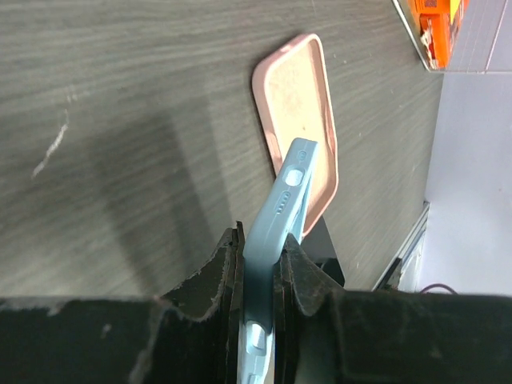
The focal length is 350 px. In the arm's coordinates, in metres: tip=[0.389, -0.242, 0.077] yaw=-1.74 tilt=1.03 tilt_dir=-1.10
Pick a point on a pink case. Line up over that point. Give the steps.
Pink case: pixel (291, 95)
Where the gripper would land: (166, 204)
Offset right in the picture ≈ 0.112 m
Offset up in the picture ≈ 0.051 m
Picture right, in the arm's axes = (cos(yaw), sin(yaw)) = (cos(-1.74), sin(-1.74)) = (-0.168, -0.986)
Picture up, in the arm's axes = (-sin(yaw), cos(yaw)) = (0.986, -0.168)
Move = offset right * picture right + offset up * picture up = 0.112 * (-0.168, -0.986) + 0.051 * (0.986, -0.168) = (0.031, -0.119) m
Target = tip + move = (0.389, -0.242) + (0.031, -0.119) = (0.420, -0.361) m
Distance to move = sqrt(0.031^2 + (-0.119)^2) = 0.123 m
Lined up to begin with (within 0.02 m)? 0.123 >= 0.02, so no
